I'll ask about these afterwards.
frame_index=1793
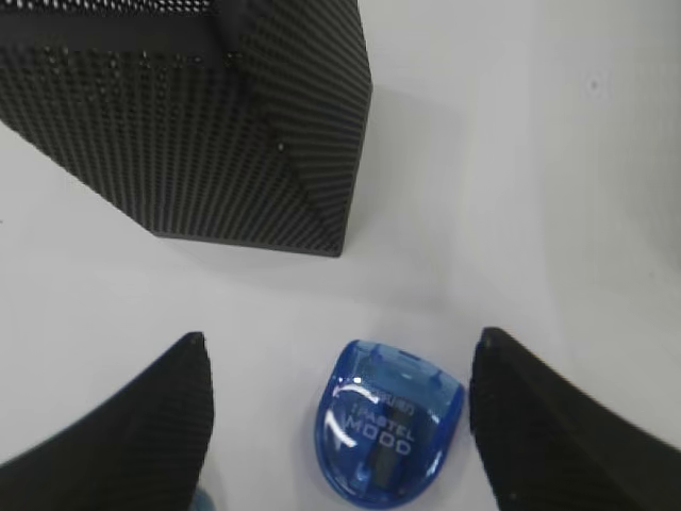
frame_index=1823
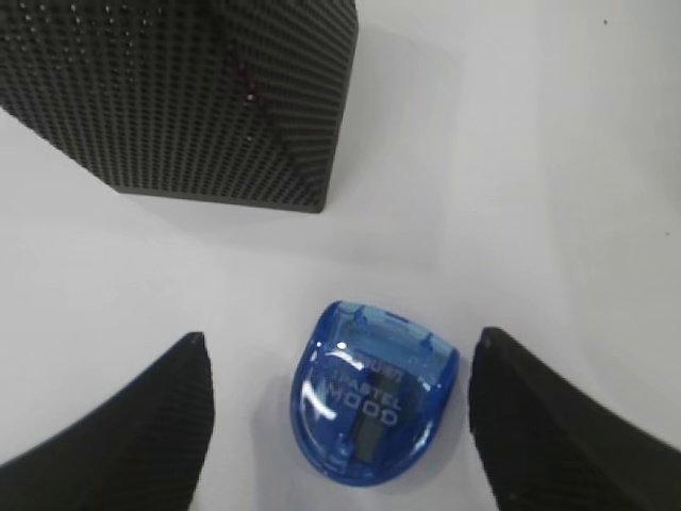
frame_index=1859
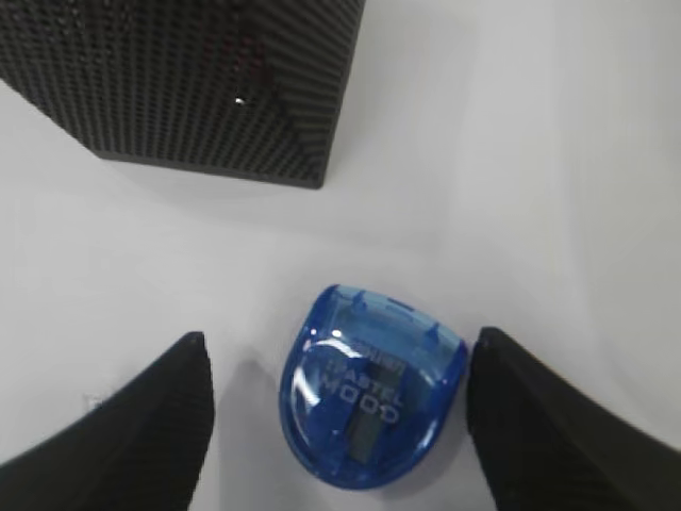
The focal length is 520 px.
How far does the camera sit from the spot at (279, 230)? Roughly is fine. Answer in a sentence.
The camera sees the spot at (279, 230) at a depth of 144 millimetres.

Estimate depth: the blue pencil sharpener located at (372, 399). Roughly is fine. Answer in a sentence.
Relative to the camera, the blue pencil sharpener located at (372, 399) sits at a depth of 111 millimetres.

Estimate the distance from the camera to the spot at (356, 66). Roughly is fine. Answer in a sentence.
The spot at (356, 66) lies at roughly 157 millimetres from the camera.

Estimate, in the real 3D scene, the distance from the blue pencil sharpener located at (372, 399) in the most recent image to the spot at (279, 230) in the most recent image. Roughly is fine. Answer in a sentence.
A string stretched from the blue pencil sharpener located at (372, 399) in the most recent image to the spot at (279, 230) in the most recent image would measure 55 millimetres.

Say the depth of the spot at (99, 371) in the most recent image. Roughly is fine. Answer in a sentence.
The spot at (99, 371) in the most recent image sits 139 millimetres from the camera.

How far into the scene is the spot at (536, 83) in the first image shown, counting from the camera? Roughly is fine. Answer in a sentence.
Seen from the camera, the spot at (536, 83) in the first image shown lies at a depth of 186 millimetres.

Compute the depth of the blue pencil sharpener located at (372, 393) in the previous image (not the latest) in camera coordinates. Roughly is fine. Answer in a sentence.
The blue pencil sharpener located at (372, 393) in the previous image (not the latest) lies at roughly 125 millimetres from the camera.

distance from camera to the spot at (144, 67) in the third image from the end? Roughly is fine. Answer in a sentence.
The spot at (144, 67) in the third image from the end appears at a camera distance of 92 millimetres.

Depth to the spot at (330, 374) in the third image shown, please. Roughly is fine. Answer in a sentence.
From the look of it, the spot at (330, 374) in the third image shown is 114 millimetres from the camera.

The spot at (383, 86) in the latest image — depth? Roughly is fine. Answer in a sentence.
From the lens, the spot at (383, 86) in the latest image is about 153 millimetres away.

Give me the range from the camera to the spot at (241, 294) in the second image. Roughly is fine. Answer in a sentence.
From where the picture was taken, the spot at (241, 294) in the second image is about 155 millimetres away.

